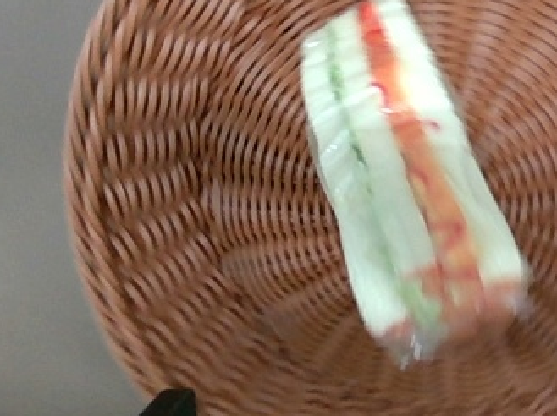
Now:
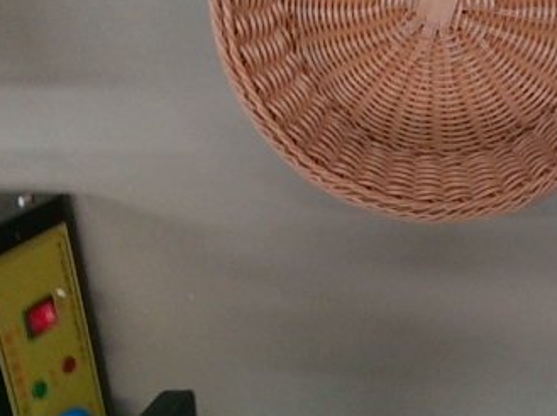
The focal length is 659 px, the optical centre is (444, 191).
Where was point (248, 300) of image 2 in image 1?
out of view
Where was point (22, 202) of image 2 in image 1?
out of view
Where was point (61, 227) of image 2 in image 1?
out of view
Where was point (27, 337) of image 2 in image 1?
out of view
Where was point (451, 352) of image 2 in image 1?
out of view
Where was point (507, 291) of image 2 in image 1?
out of view
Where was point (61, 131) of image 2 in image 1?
out of view
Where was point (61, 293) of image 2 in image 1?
out of view
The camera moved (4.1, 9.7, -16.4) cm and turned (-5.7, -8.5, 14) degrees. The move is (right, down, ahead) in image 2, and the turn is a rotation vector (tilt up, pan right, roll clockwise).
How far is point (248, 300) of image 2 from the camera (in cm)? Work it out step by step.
Same point in image 1: out of view, so can't triangulate
Estimated depth ≈ 56.2 cm
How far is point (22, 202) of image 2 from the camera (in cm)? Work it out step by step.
Same point in image 1: out of view, so can't triangulate
Estimated depth ≈ 51.5 cm
